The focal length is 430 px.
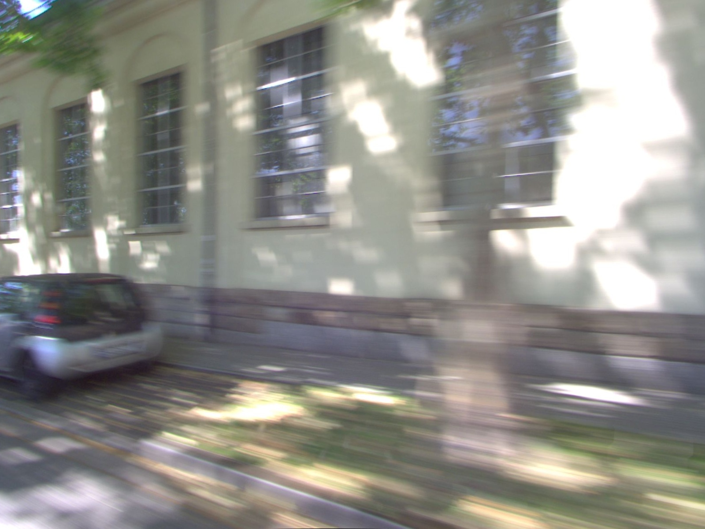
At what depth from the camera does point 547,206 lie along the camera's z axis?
19.6ft

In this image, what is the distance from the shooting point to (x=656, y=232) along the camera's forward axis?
524 cm

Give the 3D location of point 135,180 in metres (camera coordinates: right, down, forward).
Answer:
(-5.08, -1.88, 9.89)

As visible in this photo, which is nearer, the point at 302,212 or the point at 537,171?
the point at 537,171

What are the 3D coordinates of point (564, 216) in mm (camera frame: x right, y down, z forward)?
(2655, -578, 5640)

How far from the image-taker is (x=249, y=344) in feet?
26.1

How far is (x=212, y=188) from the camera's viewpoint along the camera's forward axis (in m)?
8.42

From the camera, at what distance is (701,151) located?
199 inches

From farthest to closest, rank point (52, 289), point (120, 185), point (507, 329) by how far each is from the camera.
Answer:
1. point (120, 185)
2. point (52, 289)
3. point (507, 329)

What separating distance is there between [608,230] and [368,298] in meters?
3.28

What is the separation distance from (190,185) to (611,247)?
7518 millimetres

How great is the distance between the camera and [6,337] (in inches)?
203

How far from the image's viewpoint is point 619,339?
17.3 feet

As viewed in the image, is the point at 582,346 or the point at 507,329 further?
the point at 582,346

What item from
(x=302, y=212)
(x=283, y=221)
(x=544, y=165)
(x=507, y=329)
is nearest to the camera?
(x=507, y=329)

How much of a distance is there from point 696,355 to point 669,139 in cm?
233

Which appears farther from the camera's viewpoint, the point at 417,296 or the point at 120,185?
the point at 120,185

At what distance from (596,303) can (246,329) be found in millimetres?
5644

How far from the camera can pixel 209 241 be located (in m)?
8.41

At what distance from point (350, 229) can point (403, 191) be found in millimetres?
1053

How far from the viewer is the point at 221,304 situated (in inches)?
327

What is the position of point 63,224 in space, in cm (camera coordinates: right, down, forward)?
(-817, -109, 1175)

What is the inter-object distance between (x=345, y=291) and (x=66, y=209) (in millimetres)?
9371
